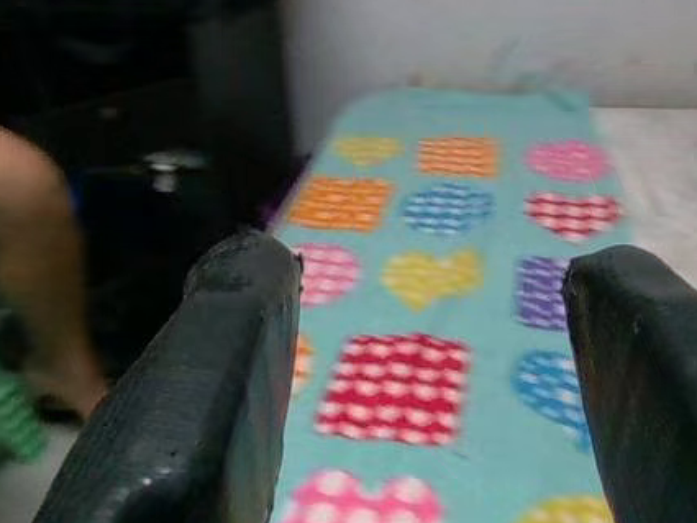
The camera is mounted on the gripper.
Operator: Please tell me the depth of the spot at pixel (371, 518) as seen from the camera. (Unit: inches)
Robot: Approx. 20.4 in.
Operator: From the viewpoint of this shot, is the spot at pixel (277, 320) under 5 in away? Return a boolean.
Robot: True
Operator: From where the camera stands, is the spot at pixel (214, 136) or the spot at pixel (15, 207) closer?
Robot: The spot at pixel (15, 207).
